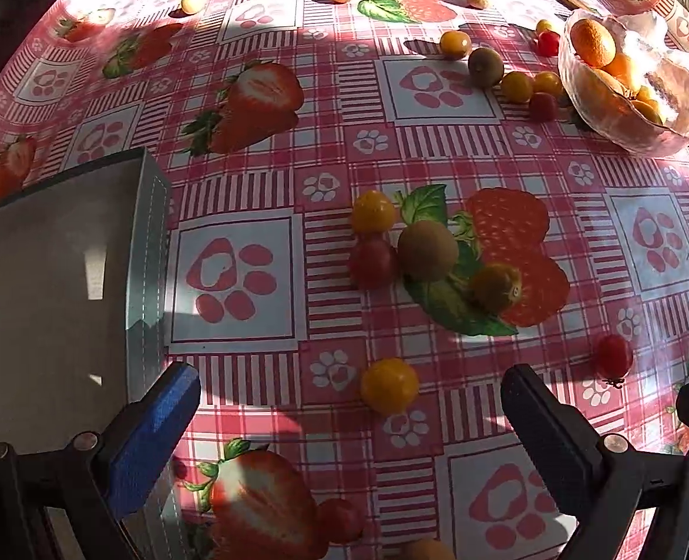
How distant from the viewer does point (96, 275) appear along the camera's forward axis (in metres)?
0.176

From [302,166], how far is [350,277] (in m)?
0.071

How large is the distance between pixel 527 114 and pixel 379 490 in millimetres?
233

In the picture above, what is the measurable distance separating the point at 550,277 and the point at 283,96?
19.4 cm

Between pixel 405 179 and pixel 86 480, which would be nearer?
pixel 86 480

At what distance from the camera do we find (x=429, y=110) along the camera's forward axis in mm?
201

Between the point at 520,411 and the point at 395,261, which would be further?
the point at 395,261

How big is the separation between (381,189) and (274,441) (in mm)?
134

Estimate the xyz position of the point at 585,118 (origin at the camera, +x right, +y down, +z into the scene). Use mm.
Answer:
(159, -104, 183)

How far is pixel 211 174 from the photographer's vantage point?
0.195 meters

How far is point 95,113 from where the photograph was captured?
0.233 m

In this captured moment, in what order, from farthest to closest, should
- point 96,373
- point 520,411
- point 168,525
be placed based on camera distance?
1. point 96,373
2. point 168,525
3. point 520,411

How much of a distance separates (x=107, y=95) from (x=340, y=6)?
0.728 ft

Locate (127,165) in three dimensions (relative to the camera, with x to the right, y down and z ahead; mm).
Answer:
(-121, -62, 168)

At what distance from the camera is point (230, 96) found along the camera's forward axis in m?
0.217

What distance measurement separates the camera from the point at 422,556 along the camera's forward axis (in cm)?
11.3

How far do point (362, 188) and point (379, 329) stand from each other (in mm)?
75

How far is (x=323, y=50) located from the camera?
0.229 metres

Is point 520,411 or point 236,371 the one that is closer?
point 520,411

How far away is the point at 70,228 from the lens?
18.9 centimetres

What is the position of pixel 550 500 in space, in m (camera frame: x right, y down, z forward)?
(0.096, 0.106, 0.127)

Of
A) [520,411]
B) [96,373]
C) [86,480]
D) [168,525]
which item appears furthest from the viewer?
[96,373]

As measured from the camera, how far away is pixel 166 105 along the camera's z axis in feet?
0.732
